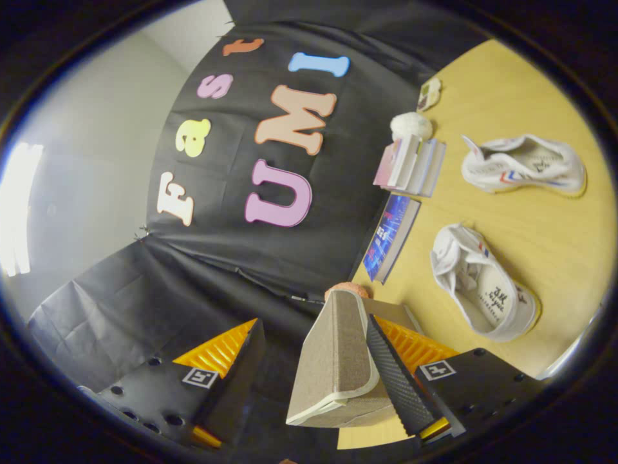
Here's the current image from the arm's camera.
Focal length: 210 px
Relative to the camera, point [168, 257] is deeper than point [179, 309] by 248 millimeters.
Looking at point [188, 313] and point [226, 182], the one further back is point [226, 182].
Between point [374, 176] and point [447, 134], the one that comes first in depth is point [447, 134].
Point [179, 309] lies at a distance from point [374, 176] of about 1098 millimeters.
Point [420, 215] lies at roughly 484 millimeters from the camera.
